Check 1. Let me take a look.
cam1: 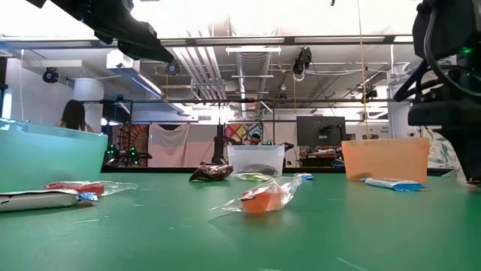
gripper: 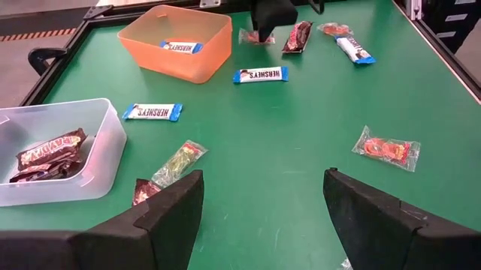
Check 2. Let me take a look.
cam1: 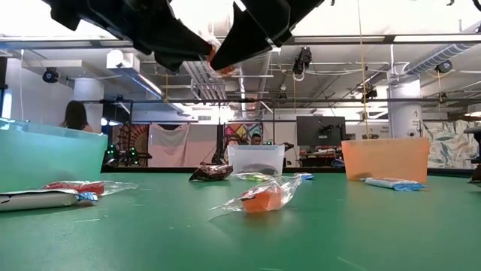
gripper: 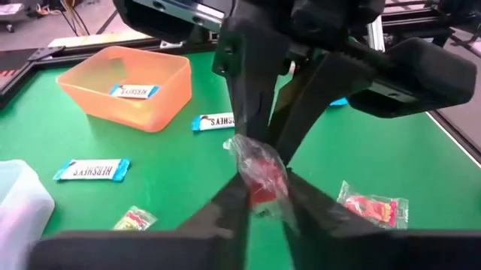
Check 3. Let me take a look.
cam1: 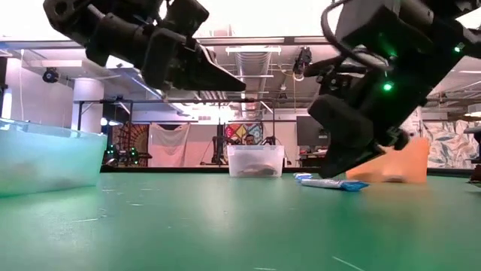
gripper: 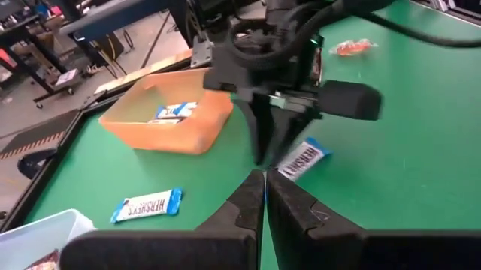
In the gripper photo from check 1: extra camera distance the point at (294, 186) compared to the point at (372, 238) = 0.22 m
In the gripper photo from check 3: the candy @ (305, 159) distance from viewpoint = 0.26 m
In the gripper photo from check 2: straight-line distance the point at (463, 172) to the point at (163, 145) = 0.39 m
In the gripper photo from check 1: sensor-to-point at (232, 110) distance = 0.38 m
